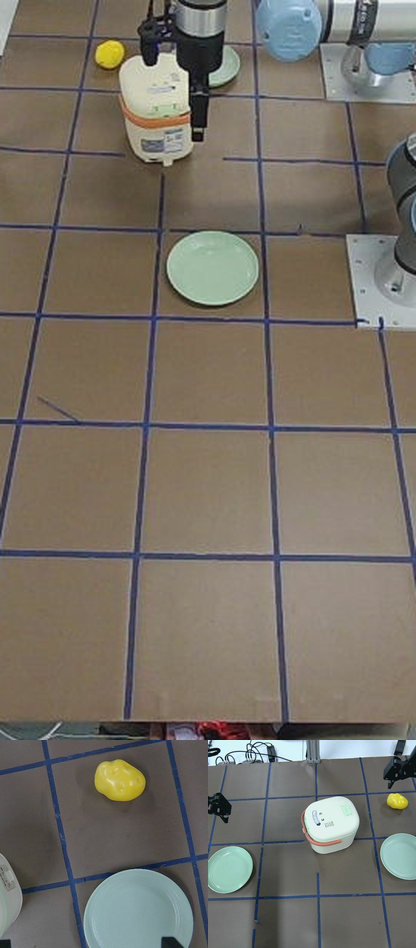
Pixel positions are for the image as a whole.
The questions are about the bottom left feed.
| TCP lateral offset to the small white latch located at <4, 876> | left 4.3 in |
| depth at the small white latch located at <4, 876> | 15.1 in |
| gripper-frame up/down to the small white latch located at <4, 876> | up 0.1 in |
